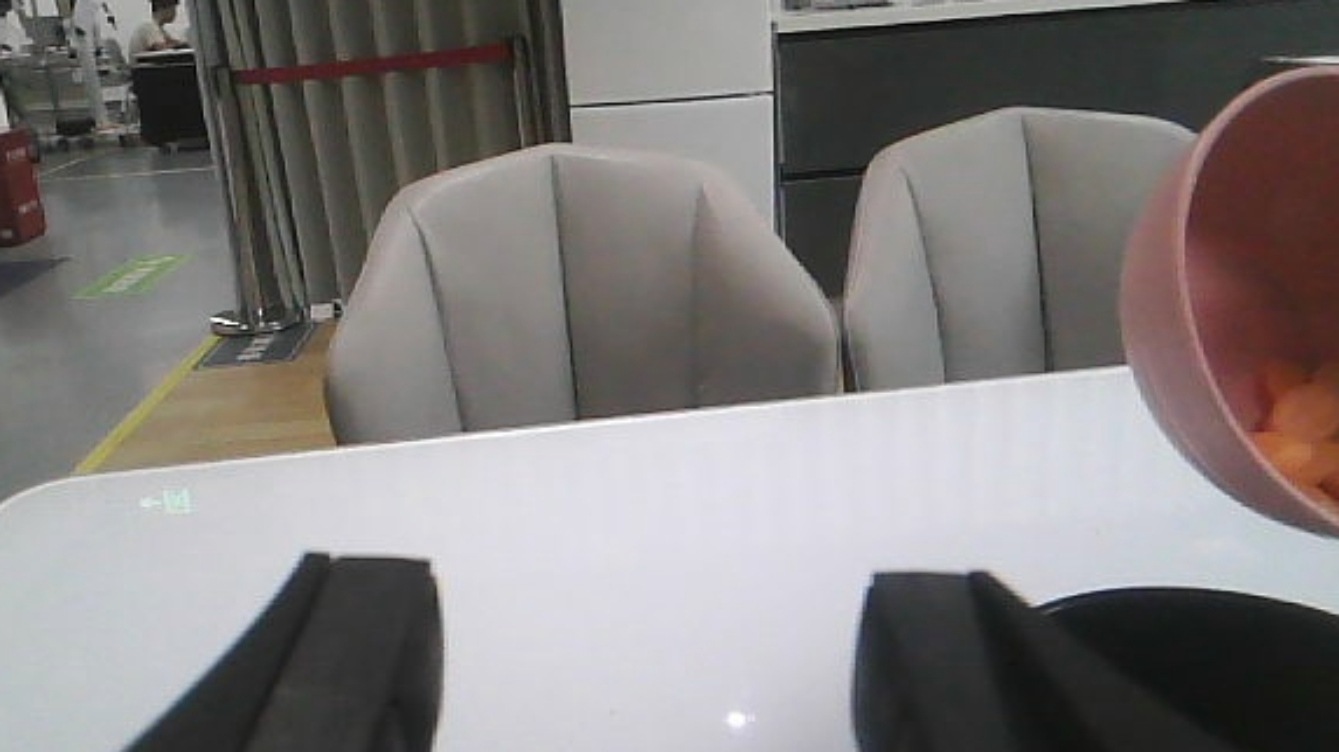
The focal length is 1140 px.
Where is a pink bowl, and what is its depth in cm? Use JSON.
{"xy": [1258, 269], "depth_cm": 35.6}
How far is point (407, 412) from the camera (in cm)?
107.1
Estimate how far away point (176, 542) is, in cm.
73.6
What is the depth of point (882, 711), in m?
0.106
